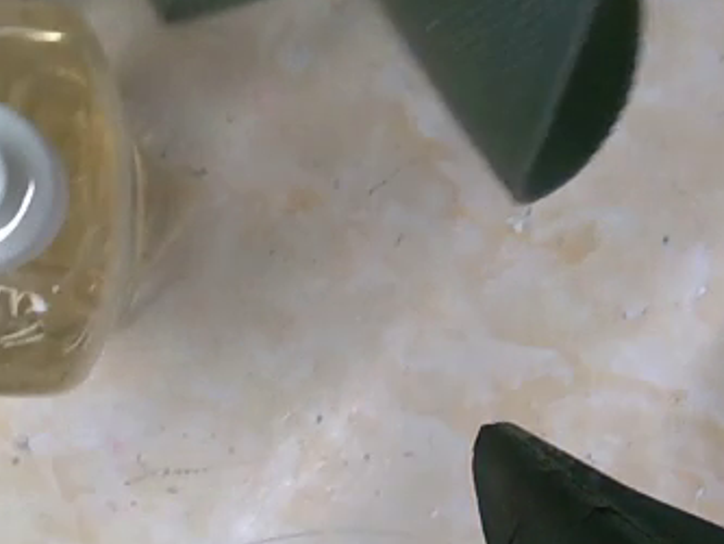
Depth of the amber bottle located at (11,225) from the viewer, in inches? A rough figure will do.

I'd estimate 5in.

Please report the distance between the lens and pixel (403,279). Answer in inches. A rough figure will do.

Around 13in.

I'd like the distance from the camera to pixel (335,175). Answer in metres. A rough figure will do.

0.33m from the camera.

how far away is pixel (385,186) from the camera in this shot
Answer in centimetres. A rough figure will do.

The camera is 34cm from pixel (385,186).

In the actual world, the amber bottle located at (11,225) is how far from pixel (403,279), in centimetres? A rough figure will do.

About 22cm, straight-line.

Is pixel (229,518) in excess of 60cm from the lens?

No

